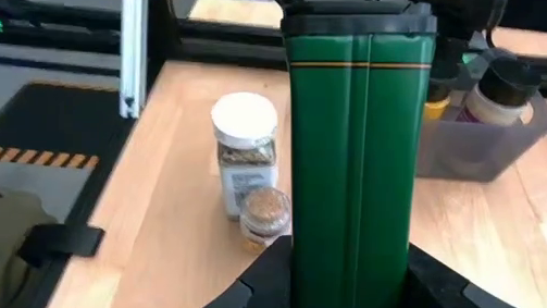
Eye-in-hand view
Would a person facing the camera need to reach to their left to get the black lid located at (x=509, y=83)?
Yes.
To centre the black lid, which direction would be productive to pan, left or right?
Right.
